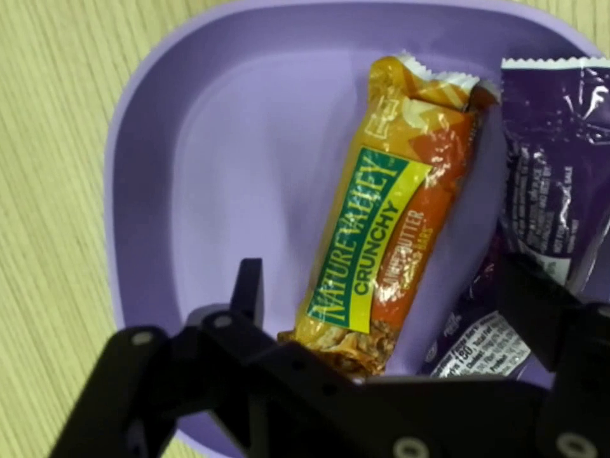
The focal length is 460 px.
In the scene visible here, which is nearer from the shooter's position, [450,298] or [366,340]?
[366,340]

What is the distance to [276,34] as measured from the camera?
159 millimetres

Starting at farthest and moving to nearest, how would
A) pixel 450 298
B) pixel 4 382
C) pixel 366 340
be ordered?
pixel 4 382 > pixel 450 298 > pixel 366 340

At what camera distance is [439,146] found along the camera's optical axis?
0.156 meters

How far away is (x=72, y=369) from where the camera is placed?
0.217 meters

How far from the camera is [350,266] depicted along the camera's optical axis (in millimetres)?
171

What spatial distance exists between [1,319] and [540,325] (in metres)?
0.219

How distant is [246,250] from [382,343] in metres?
0.067

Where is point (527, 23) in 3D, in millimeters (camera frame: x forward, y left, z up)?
(144, -69, 63)

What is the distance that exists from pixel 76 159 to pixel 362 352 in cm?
13.8

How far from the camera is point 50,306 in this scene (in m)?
0.207

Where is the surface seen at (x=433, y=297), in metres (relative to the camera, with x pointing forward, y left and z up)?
(0.199, -0.054, -0.029)

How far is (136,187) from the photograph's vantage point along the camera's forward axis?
6.72 inches

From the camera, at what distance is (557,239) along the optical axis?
5.51 inches

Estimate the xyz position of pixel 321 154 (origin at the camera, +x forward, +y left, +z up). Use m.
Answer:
(0.185, -0.006, 0.030)

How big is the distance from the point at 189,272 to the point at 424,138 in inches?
4.40

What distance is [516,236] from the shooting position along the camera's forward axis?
153 millimetres

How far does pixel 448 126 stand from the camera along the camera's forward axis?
0.155m

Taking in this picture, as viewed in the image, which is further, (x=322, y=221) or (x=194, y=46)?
(x=322, y=221)

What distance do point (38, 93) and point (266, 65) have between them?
9.1 cm

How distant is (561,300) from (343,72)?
0.352 ft

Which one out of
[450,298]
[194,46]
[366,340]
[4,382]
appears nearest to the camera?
[194,46]

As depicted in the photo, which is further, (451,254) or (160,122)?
(451,254)
